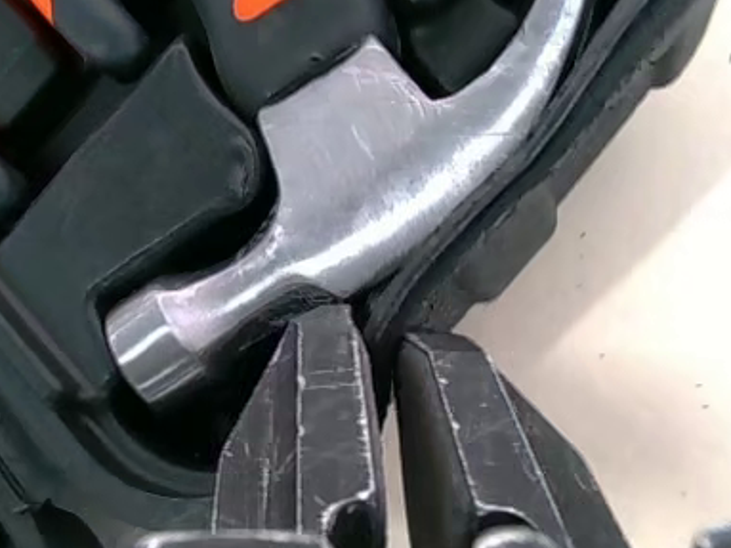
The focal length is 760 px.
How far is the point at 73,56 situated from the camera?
148mm

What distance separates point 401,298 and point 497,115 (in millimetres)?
28

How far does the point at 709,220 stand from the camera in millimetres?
134

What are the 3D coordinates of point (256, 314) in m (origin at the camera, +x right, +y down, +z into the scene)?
(-0.016, 0.006, 0.111)

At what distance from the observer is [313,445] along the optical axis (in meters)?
0.069

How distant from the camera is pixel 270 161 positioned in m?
0.125

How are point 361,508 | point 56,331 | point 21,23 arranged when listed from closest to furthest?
point 361,508 < point 56,331 < point 21,23

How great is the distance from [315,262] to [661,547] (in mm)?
70

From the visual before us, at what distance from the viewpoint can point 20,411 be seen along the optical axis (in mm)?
120

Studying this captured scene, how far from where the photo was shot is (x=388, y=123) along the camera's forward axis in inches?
4.52

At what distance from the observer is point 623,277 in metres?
0.134

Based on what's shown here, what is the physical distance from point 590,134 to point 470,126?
0.017 m

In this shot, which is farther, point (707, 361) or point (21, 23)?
point (21, 23)

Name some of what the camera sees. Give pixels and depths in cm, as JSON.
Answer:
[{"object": "hammer", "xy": [371, 188], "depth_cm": 10.8}]

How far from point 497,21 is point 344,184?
1.53 inches

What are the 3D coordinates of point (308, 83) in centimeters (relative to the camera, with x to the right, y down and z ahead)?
(-0.9, -3.1, 12.4)

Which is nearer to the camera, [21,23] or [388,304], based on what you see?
[388,304]

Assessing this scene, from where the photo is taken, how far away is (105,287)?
0.412 feet
